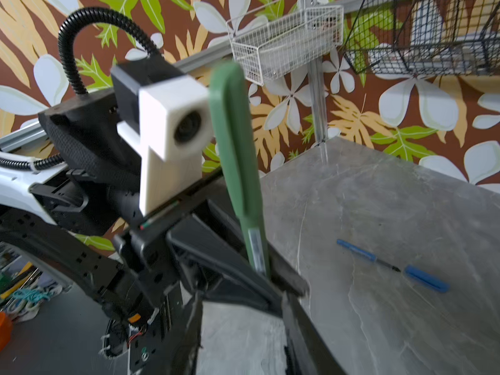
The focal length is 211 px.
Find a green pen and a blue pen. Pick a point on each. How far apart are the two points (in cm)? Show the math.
Green pen: at (234, 146), depth: about 7.5 cm
Blue pen: at (361, 253), depth: about 43.9 cm
Offset in the image plane: about 29.5 cm
Depth offset = 43.9 - 7.5 = 36.4 cm
Distance = sqrt(offset in the image plane^2 + depth offset^2) = sqrt(29.5^2 + 36.4^2) = 46.9 cm
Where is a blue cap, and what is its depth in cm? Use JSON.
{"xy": [427, 282], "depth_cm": 36.4}
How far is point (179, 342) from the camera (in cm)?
6.9
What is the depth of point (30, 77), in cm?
46.9
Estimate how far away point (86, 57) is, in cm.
49.2
